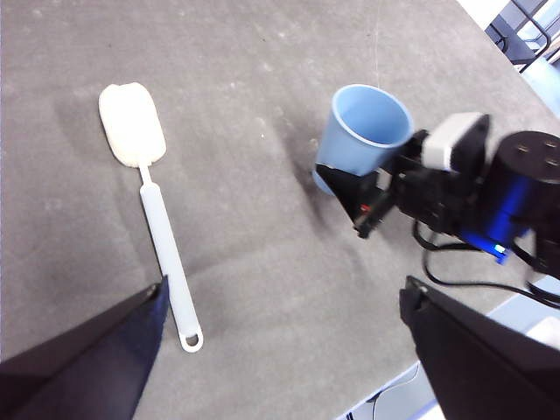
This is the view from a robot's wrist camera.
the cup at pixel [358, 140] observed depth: 370 millimeters
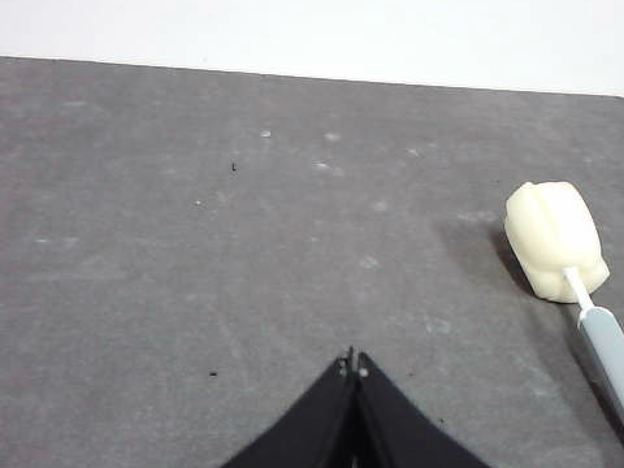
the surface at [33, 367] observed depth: 288 millimeters
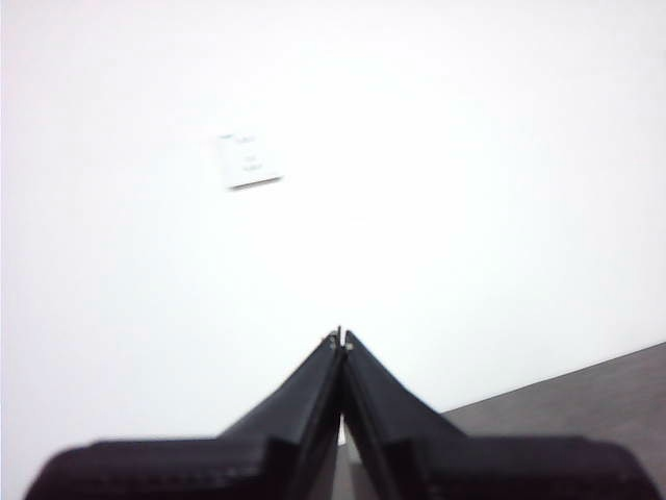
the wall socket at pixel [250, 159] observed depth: 758 millimeters
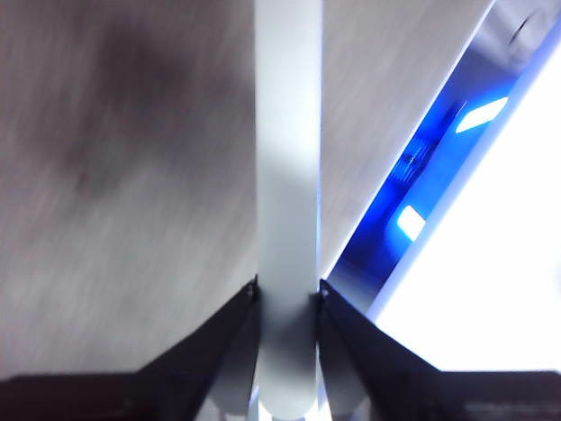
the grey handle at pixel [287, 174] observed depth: 108 millimeters
